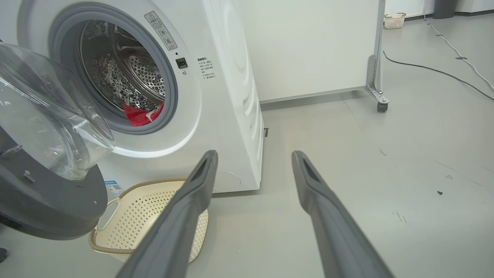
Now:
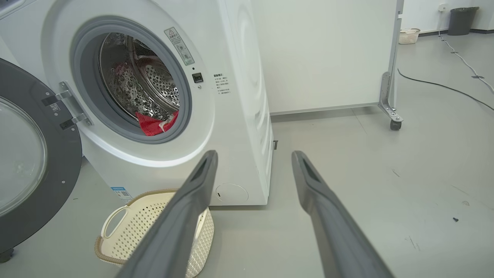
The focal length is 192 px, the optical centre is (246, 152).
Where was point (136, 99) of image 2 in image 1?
[121, 92]
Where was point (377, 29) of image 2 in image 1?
[361, 12]
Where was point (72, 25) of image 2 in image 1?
[50, 15]
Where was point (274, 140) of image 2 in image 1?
[265, 128]
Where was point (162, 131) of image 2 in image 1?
[149, 121]
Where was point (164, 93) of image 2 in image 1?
[150, 84]
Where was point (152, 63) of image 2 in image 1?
[136, 54]
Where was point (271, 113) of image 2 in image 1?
[261, 101]
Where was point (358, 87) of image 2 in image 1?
[345, 72]
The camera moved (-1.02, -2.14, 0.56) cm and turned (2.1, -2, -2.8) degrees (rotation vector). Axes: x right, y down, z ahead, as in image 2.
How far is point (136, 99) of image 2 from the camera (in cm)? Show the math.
Same point in image 1: (121, 92)
Lens distortion: small
With the camera's turn undone = (121, 92) rotated by (-2.1, 2, 2.8) degrees = (134, 95)
Disparity in y = 95 - 99 = -4 px, too small to triangulate
Depth ≈ 76.8 cm
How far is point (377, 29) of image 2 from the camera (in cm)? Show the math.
Same point in image 1: (361, 12)
Lens distortion: small
With the camera's turn undone = (361, 12) rotated by (-2.1, 2, 2.8) degrees = (374, 25)
Disparity in y = 25 - 29 = -4 px, too small to triangulate
Depth ≈ 80.9 cm
